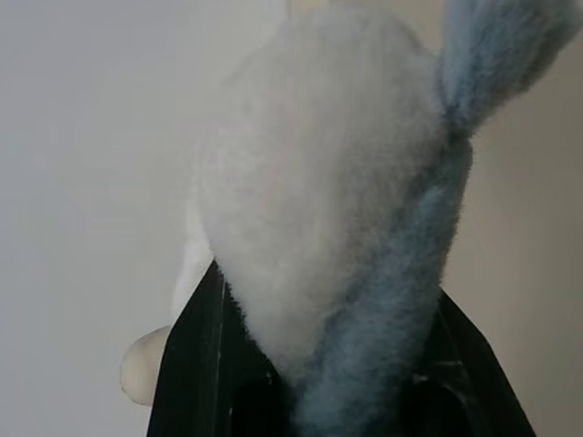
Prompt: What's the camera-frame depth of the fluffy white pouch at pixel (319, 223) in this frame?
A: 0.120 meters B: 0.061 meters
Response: B

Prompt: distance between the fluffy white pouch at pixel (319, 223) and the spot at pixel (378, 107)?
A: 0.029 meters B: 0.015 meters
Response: B

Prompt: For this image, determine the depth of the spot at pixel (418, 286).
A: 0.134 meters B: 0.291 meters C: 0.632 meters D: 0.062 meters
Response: D

